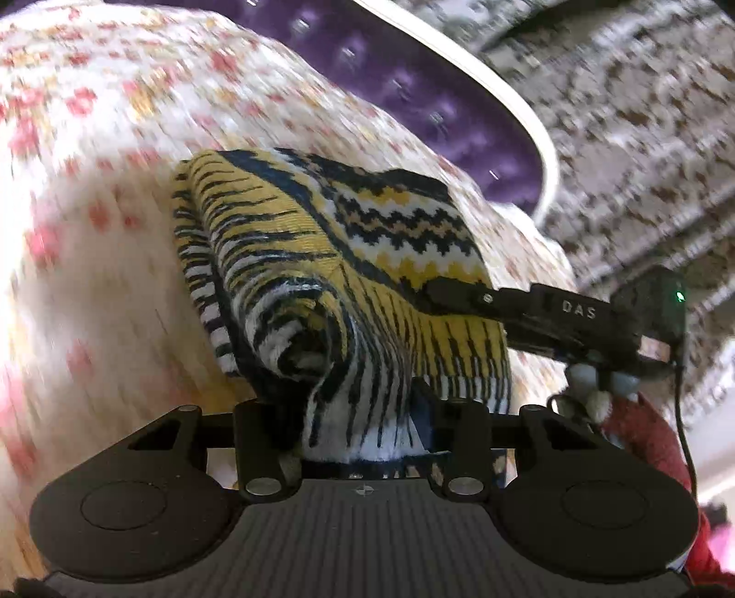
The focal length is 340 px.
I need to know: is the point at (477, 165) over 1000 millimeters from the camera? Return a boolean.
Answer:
false
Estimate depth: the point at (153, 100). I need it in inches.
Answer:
about 7.3 inches
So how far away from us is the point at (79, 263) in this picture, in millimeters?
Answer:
about 118 millimeters
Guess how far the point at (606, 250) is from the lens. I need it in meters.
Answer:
about 0.777 meters
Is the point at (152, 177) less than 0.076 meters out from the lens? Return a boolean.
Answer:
false
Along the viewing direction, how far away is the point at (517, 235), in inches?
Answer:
about 26.3 inches
